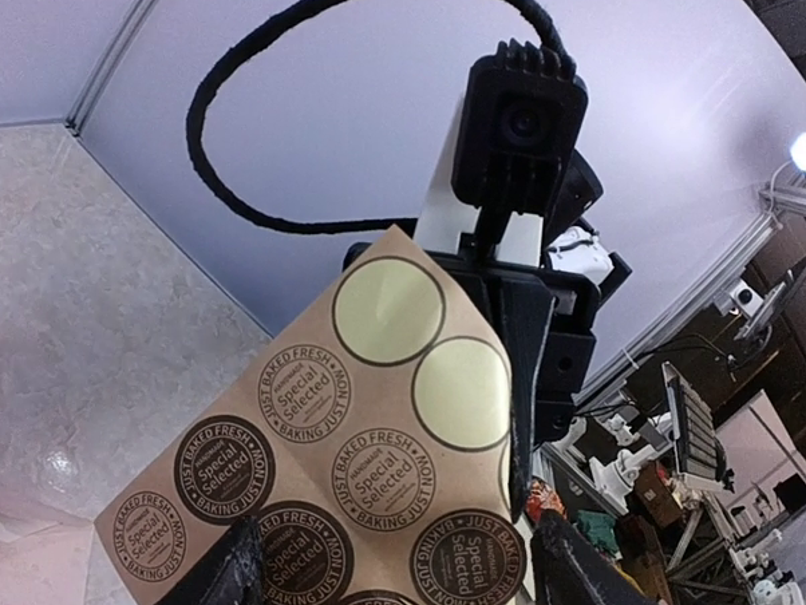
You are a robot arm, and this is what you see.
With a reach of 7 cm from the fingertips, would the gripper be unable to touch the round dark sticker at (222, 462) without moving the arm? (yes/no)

No

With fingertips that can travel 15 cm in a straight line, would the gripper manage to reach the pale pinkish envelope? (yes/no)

No

